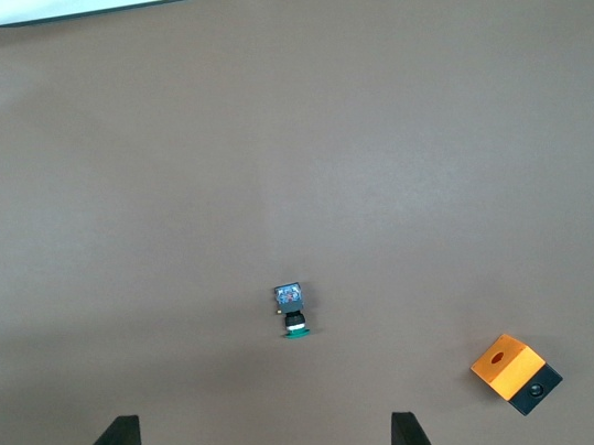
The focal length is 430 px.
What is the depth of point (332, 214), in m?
0.63
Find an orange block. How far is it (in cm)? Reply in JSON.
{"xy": [508, 364], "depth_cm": 55.5}
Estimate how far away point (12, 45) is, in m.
0.64
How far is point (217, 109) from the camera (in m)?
0.63
